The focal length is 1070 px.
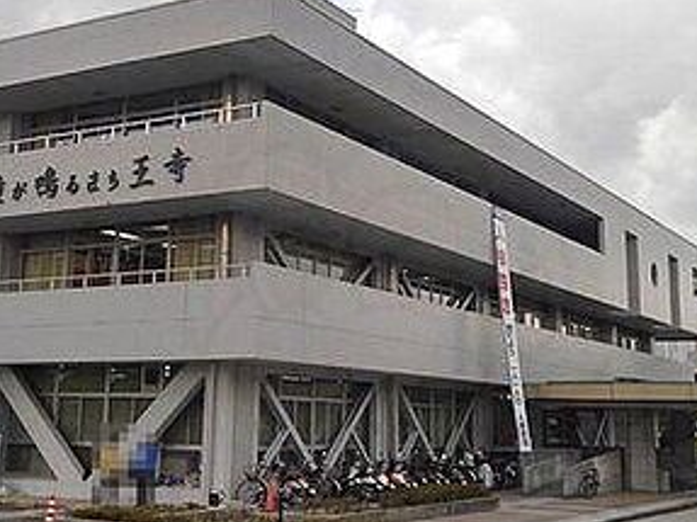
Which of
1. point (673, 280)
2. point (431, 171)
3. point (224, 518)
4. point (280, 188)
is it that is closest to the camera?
point (224, 518)

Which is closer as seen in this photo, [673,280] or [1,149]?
[1,149]

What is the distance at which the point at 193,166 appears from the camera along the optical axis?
22.1 meters

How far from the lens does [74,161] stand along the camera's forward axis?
23.8m

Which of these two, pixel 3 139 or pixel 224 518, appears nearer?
pixel 224 518

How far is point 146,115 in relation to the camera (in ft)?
83.6

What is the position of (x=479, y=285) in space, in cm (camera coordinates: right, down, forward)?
(416, 76, 3421)

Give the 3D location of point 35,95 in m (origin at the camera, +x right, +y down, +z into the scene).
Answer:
(-7.61, -4.01, 25.88)

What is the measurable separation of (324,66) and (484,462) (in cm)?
1259

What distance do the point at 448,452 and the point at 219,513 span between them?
1478 centimetres

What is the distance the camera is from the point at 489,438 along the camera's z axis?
34.9 metres

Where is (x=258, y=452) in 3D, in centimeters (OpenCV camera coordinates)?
(-191, 407, 2293)

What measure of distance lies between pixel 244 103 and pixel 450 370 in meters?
9.22

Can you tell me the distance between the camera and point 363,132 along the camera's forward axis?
28923 mm

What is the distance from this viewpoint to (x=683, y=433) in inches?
1437

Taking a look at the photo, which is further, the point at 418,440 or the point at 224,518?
the point at 418,440

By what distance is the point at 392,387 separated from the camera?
28.4m

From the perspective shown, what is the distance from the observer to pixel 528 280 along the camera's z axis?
3370 cm

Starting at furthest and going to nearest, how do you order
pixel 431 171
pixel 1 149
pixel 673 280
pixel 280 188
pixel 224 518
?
pixel 673 280, pixel 431 171, pixel 1 149, pixel 280 188, pixel 224 518

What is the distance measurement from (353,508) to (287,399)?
4.08m

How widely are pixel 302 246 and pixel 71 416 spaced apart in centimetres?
664

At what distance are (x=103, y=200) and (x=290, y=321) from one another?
197 inches

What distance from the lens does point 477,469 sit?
94.6 feet
